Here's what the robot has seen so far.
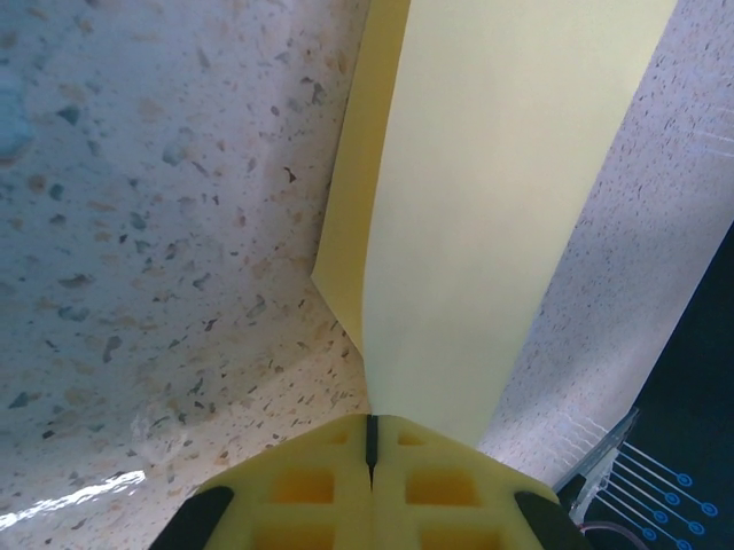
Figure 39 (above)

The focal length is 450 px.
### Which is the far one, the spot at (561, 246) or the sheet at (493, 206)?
The spot at (561, 246)

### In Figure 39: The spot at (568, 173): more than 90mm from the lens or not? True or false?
True

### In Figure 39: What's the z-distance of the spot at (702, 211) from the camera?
360mm

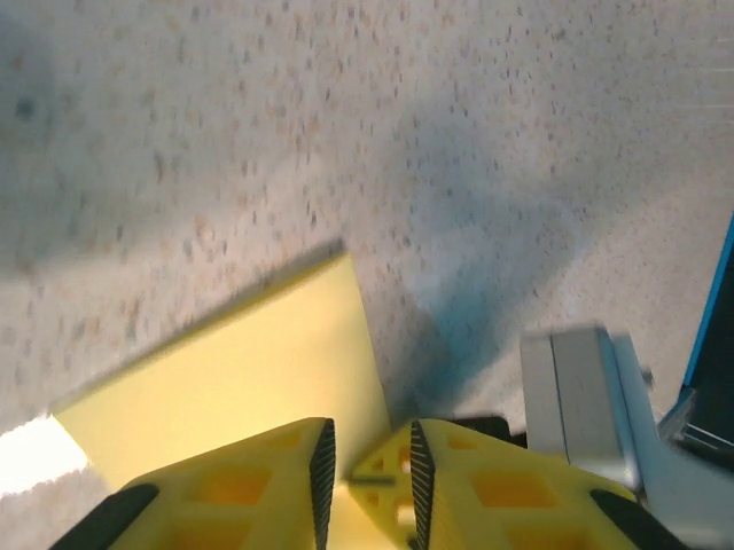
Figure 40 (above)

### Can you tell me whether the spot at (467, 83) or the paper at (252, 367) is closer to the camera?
The paper at (252, 367)

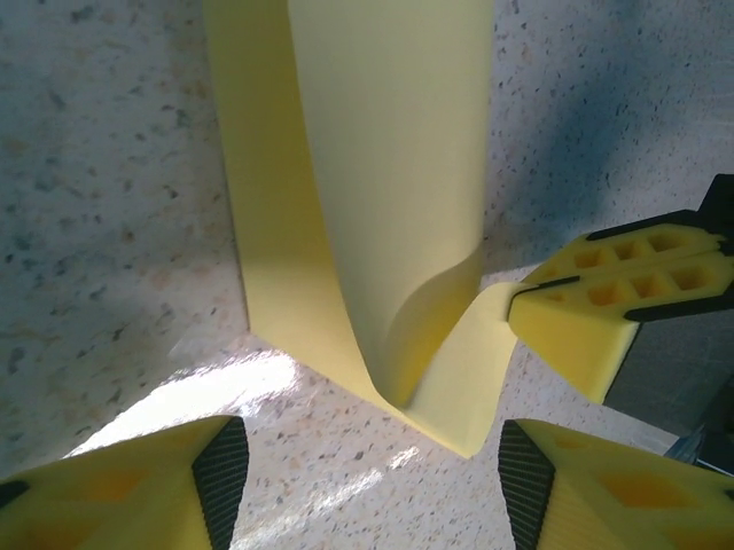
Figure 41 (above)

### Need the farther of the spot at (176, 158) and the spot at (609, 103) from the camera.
The spot at (609, 103)

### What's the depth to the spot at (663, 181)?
279mm

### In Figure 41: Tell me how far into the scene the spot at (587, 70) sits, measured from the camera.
188mm

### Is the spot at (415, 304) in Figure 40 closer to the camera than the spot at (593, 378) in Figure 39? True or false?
True

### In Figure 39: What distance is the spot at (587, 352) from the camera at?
297mm

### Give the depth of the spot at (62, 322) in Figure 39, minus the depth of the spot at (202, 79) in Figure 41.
-25mm

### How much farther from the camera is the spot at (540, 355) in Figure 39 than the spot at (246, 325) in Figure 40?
91mm

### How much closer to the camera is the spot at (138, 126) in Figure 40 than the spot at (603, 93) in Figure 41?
96mm

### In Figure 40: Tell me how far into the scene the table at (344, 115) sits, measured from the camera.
140mm

